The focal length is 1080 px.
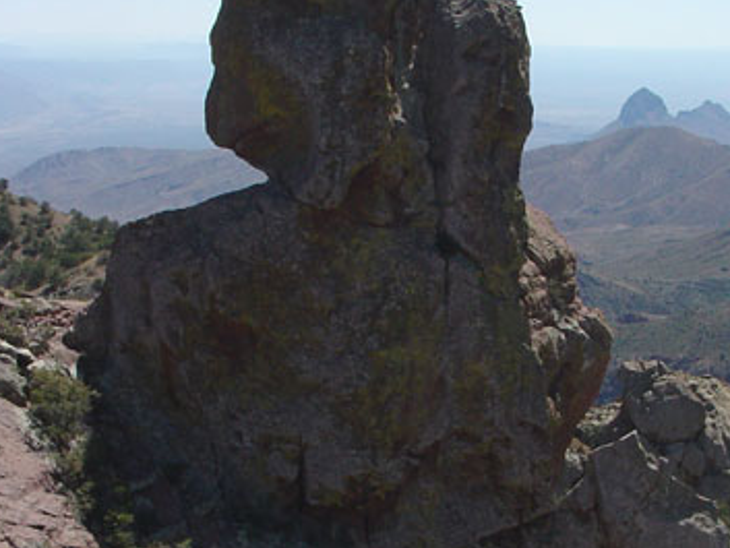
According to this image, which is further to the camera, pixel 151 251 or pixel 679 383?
pixel 679 383

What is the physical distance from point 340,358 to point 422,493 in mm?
3973

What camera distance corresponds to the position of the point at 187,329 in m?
25.7

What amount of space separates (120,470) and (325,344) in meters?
5.36

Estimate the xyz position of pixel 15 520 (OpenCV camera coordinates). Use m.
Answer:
(-6.49, 4.62, 20.53)

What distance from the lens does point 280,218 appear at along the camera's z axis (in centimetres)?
2546

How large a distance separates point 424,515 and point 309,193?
8.24 m

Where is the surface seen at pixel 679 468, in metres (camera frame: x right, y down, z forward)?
(9.95, 6.14, 32.97)

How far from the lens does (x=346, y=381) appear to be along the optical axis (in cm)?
2509

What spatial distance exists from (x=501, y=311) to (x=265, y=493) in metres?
7.08

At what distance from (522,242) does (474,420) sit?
4.82 metres

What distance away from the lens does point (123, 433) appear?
25417 millimetres

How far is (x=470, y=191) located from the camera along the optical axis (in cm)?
2632

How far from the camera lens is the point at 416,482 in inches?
1019

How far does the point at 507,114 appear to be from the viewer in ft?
88.3

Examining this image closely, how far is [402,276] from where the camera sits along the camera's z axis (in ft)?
83.2

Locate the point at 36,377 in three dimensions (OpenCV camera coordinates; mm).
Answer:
(-7347, 2365, 24932)

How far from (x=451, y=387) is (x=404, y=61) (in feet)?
26.2

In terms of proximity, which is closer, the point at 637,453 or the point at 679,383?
the point at 637,453

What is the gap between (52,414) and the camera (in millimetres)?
23906

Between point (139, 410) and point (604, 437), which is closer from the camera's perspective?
point (139, 410)
